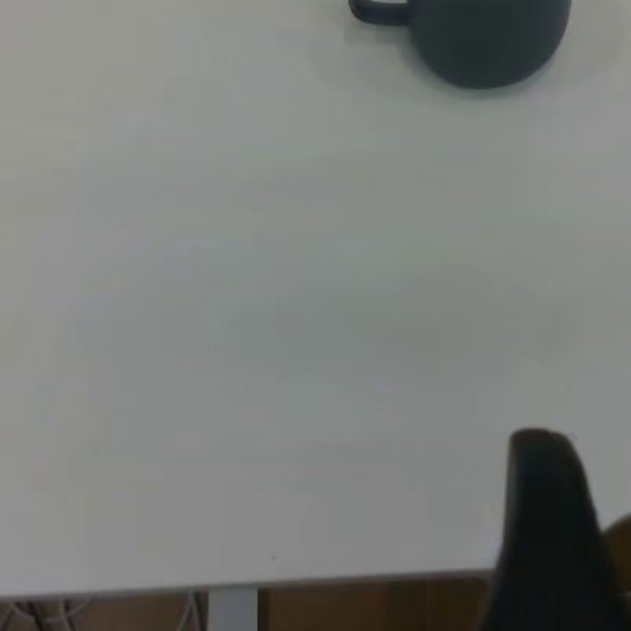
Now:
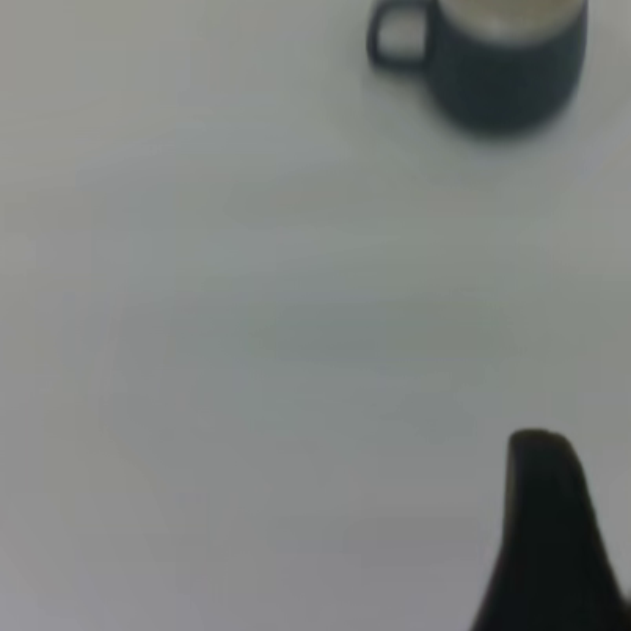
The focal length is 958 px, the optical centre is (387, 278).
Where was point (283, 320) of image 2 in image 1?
[268, 272]
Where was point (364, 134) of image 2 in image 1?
[349, 87]
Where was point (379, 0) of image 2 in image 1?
out of view
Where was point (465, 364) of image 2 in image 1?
[451, 314]
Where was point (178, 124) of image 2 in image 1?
[160, 78]
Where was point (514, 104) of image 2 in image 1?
[499, 54]
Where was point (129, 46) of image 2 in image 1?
[110, 0]
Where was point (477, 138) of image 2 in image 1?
[463, 92]
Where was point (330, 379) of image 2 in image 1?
[316, 329]
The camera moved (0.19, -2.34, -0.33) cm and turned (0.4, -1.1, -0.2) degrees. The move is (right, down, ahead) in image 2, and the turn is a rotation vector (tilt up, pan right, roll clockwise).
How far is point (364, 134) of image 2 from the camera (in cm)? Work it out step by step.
In image 1: (349, 87)
Lens distortion: small
Corrected for the turn = (349, 87) rotated by (-0.4, 1.1, 0.2) degrees = (368, 94)
Disparity in y = 94 − 134 = -40 px
Pixels from centre = 94 − 278 = -184 px
Depth = (focal length × move down − pixels from centre × move ahead) / disparity = (958 × (-2.34) − (-184) × (-0.33)) / (-40) = (-2241.72 − 60.72) / (-40) = -2302.44 / (-40) = 57.6 cm
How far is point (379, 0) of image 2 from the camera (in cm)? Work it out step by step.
In image 1: out of view, so can't triangulate
Depth ≈ 61.4 cm
